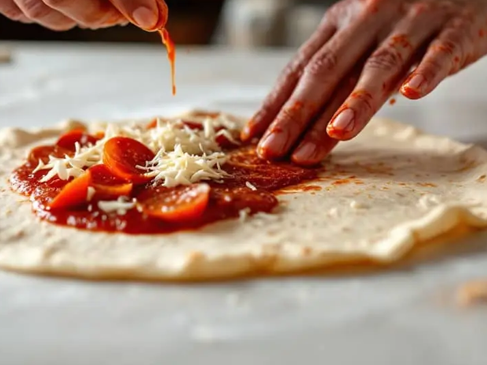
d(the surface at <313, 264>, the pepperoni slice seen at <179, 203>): 8.6cm
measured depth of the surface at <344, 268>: 62.9cm
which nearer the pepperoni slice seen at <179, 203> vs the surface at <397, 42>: the pepperoni slice seen at <179, 203>
